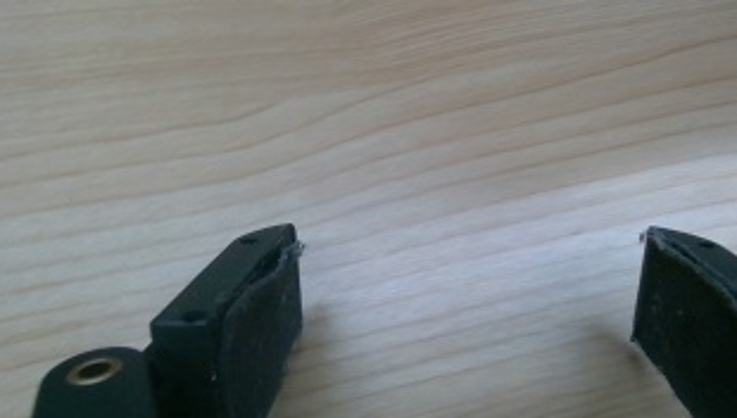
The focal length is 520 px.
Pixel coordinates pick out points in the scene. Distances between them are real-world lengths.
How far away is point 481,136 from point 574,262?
0.041m

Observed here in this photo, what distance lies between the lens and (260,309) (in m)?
0.076

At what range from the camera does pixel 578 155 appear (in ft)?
0.418

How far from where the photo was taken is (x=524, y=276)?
0.111 meters

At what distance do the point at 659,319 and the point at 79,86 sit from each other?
15.2 cm

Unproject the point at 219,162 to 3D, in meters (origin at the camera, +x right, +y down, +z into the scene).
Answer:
(-0.036, -0.011, 0.133)

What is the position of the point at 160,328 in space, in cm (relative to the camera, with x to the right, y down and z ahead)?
(-2.5, 1.5, 6.5)

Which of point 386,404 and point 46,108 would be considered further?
point 46,108

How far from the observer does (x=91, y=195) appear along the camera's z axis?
0.425ft

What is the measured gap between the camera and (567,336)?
104 mm

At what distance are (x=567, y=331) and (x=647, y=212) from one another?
3.8cm

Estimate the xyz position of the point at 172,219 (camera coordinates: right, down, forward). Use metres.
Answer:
(-0.045, 0.003, 0.125)

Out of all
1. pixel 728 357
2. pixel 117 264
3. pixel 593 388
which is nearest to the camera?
pixel 728 357

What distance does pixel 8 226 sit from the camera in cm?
12.6

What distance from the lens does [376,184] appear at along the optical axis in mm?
127

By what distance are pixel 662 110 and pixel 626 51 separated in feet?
0.076

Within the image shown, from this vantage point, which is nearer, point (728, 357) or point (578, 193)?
point (728, 357)

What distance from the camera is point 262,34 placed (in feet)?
0.513

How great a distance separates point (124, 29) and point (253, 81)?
0.148 feet

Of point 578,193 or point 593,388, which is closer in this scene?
point 593,388

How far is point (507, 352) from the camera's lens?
103 millimetres

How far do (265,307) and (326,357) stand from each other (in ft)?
0.106

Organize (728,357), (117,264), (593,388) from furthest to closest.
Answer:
(117,264), (593,388), (728,357)
